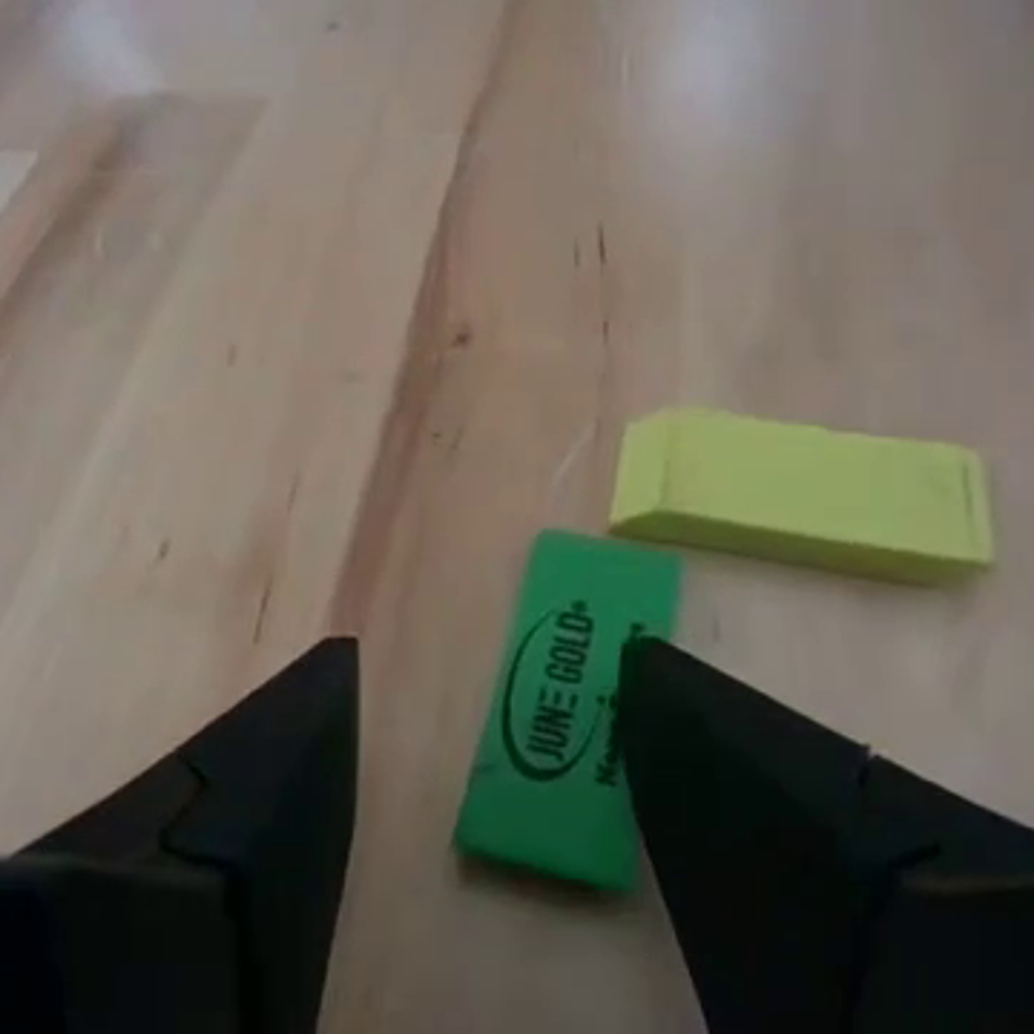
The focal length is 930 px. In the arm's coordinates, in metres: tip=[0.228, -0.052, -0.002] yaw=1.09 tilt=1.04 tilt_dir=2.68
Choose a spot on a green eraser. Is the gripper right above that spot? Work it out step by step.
Green eraser: at (570, 705)
Where the gripper would land: (500, 716)
Gap right in the picture ≈ 0.008 m
Gap up in the picture ≈ 0.001 m
Picture right, in the arm's axes = (cos(yaw), sin(yaw)) = (cos(1.09), sin(1.09)) = (0.462, 0.887)
Picture up, in the arm's axes = (-sin(yaw), cos(yaw)) = (-0.887, 0.462)
Move = gap right · picture right + gap up · picture up = 0.008 · (0.462, 0.887) + 0.001 · (-0.887, 0.462) = (0.003, 0.008) m
Target = tip + move = (0.228, -0.052) + (0.003, 0.008) = (0.231, -0.044) m
Length of the move = √(0.003² + 0.008²) = 0.009 m
Lined up (within 0.02 m)? 0.009 < 0.02, so yes
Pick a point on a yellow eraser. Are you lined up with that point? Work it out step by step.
Yellow eraser: at (805, 492)
Where the gripper would land: (500, 716)
Gap right in the picture ≈ 0.044 m
Gap up in the picture ≈ 0.032 m
Picture right, in the arm's axes = (cos(yaw), sin(yaw)) = (cos(1.09), sin(1.09)) = (0.462, 0.887)
Picture up, in the arm's axes = (-sin(yaw), cos(yaw)) = (-0.887, 0.462)
Move = gap right · picture right + gap up · picture up = 0.044 · (0.462, 0.887) + 0.032 · (-0.887, 0.462) = (-0.008, 0.054) m
Target = tip + move = (0.228, -0.052) + (-0.008, 0.054) = (0.220, 0.002) m
Length of the move = √((-0.008)² + 0.054²) = 0.055 m
Lined up (within 0.02 m)? 0.055 ≥ 0.02, so no
